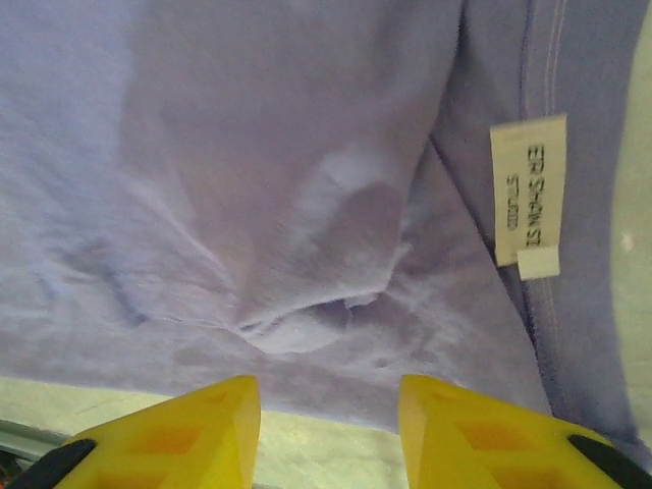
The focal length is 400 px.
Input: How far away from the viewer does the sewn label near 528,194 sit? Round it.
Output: 0.11 m
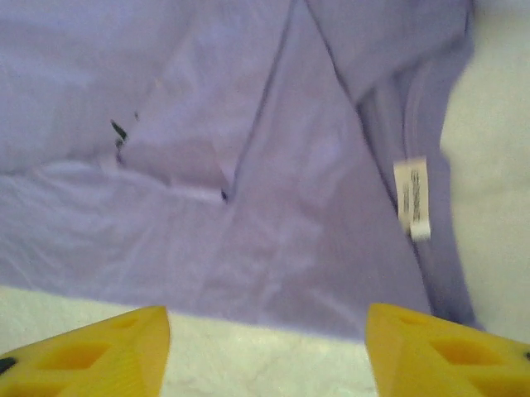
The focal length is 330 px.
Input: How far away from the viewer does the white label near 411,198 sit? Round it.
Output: 0.19 m
